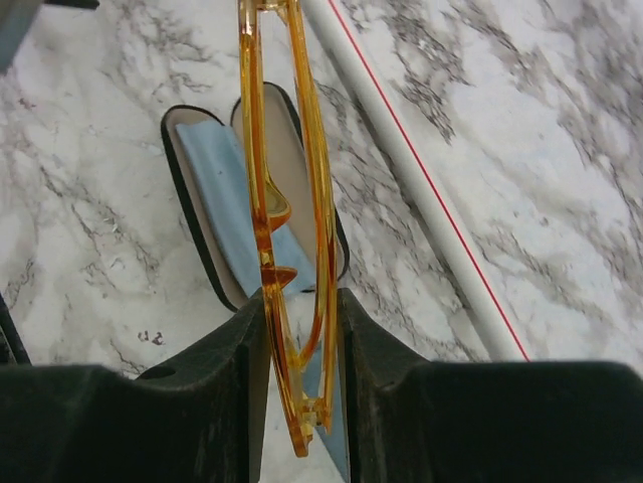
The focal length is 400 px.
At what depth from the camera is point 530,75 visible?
1.125ft

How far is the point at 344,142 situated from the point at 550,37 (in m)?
0.21

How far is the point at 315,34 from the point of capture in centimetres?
33.7

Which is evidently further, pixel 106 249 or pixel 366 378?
pixel 106 249

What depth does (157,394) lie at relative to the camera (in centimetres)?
4.4

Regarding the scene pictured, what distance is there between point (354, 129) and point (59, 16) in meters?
0.27

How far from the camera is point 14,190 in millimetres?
312

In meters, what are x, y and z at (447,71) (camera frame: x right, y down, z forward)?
(0.107, -0.149, 0.340)

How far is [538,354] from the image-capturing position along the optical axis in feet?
1.04

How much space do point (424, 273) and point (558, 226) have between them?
0.401ft

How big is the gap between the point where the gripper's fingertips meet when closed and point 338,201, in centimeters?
18.3

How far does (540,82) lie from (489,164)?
0.09 m

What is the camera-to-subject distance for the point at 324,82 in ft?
1.09

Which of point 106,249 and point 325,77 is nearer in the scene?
point 106,249

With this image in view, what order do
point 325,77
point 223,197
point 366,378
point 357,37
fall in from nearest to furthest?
1. point 366,378
2. point 223,197
3. point 357,37
4. point 325,77

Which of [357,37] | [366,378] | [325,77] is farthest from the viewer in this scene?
[325,77]

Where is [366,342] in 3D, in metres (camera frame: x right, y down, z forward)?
(0.009, 0.022, 0.089)

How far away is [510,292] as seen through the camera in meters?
0.32

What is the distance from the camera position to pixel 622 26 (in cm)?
35.2

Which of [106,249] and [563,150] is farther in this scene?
[563,150]

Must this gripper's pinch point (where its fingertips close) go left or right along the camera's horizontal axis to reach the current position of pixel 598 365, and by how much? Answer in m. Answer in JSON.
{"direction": "right", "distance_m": 0.029}

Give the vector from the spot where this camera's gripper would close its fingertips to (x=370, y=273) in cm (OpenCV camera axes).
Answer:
(4.2, 0.4, 16.8)

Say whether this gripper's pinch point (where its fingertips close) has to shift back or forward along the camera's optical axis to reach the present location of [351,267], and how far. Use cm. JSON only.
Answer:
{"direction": "forward", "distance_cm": 16.8}

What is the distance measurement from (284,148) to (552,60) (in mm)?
252

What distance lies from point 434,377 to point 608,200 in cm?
38.3

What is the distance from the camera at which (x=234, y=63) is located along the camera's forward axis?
0.33 metres

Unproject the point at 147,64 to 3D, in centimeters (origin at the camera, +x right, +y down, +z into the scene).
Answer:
(-14.9, -15.1, 32.8)
